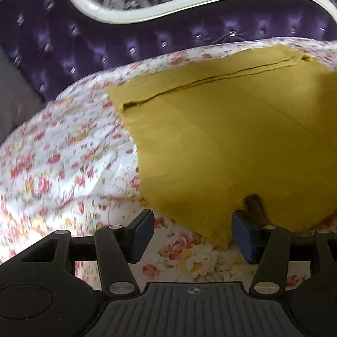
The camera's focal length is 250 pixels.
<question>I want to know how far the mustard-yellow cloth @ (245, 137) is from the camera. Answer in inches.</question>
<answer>approx. 10.7 inches</answer>
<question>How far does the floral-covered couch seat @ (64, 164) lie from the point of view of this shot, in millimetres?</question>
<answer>approx. 348 millimetres</answer>
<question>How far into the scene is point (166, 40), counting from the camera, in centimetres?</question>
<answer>approx. 63.7 centimetres</answer>
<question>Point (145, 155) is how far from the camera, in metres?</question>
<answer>approx. 0.281 metres</answer>
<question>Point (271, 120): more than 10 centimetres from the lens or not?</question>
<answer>yep</answer>
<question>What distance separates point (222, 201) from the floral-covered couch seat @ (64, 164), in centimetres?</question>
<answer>approx. 25.8 centimetres</answer>
